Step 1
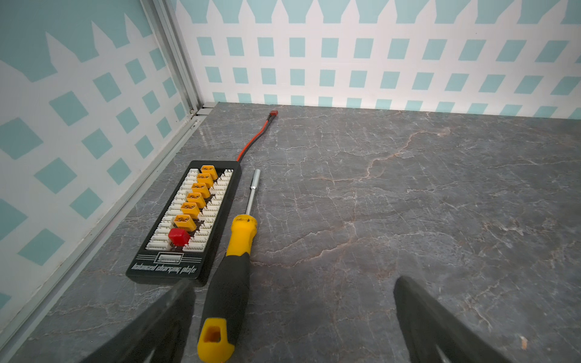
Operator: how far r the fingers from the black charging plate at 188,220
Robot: Approx. 151 mm
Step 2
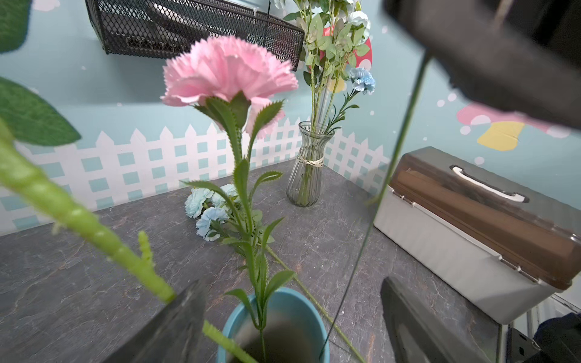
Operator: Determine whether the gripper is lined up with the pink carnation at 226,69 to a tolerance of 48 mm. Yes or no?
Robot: No
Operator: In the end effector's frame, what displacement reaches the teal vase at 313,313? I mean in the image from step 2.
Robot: 15 mm to the right; 62 mm down; 27 mm forward
